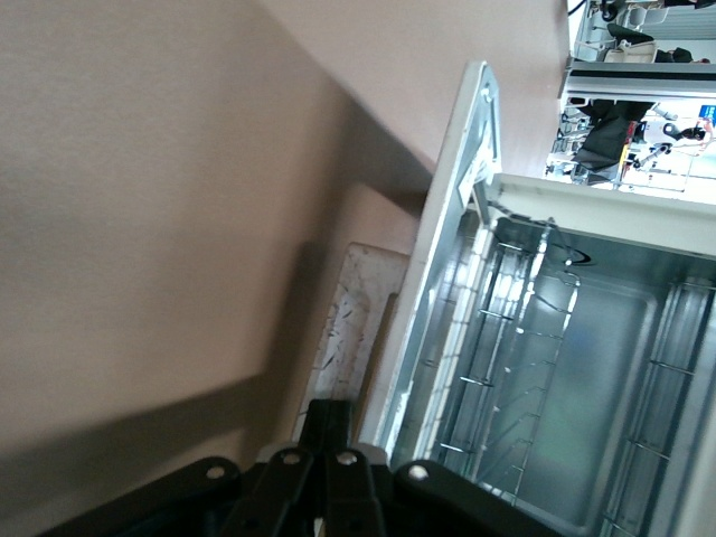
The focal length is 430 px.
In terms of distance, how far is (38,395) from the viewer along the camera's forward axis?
0.359 ft

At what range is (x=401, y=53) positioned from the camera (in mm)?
224

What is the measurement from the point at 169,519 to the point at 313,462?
1.44 inches

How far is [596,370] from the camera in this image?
1.368ft

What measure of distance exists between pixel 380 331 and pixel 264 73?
10.0 centimetres

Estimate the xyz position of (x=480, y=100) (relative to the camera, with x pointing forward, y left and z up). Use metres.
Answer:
(0.153, -0.042, 0.060)

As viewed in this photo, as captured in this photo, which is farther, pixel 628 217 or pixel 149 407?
pixel 628 217

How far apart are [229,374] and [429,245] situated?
93 mm

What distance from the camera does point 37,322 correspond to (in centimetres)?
10.5

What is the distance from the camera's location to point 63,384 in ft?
0.38

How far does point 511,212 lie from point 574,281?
0.18m

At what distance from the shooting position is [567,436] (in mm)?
421

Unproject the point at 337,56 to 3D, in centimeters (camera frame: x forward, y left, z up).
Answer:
(18.0, 1.1, 8.9)

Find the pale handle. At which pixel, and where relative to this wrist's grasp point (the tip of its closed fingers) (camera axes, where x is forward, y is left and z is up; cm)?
(341, 337), offset (0.6, -0.2, 2.8)

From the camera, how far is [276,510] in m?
0.08

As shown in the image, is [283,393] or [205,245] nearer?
[205,245]

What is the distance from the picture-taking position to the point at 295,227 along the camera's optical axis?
0.18 meters

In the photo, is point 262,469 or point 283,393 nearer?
point 262,469
